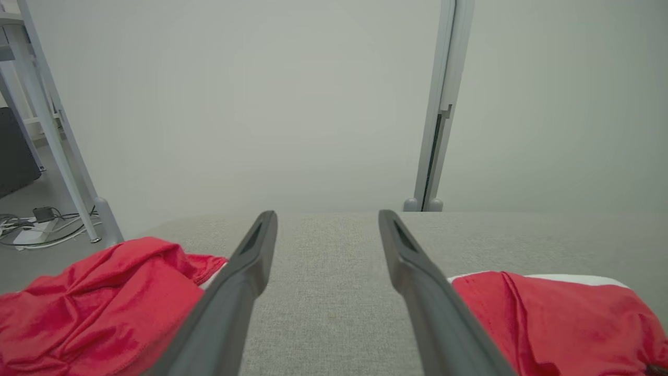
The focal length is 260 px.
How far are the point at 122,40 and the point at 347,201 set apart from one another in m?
0.687

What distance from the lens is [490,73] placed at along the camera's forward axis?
23.39 inches

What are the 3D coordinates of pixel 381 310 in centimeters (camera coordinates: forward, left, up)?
(23.8, -4.4, -10.3)

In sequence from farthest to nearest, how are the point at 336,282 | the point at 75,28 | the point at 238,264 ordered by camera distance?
the point at 75,28, the point at 336,282, the point at 238,264

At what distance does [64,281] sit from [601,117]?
1.056 metres

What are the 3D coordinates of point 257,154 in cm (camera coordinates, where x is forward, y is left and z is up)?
(70.4, 21.1, 12.4)

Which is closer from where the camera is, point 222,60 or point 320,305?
point 320,305

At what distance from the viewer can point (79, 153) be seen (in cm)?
70.4

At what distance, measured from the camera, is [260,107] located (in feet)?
2.126

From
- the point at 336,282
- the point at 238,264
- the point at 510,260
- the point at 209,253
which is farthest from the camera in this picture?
the point at 209,253

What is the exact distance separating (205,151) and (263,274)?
0.721 meters

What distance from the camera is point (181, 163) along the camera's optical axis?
2.360 feet

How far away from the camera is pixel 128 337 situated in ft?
0.574

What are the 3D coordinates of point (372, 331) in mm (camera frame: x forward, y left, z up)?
(219, -33, -113)

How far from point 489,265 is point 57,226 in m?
1.637

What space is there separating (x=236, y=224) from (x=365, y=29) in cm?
50.4

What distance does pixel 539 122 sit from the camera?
63.9 cm

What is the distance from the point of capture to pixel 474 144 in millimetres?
673

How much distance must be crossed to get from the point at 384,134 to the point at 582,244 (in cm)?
45.9

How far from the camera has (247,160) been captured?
2.334 feet

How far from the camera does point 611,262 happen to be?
0.292m

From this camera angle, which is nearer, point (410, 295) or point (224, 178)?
point (410, 295)

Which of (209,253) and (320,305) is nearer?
(320,305)
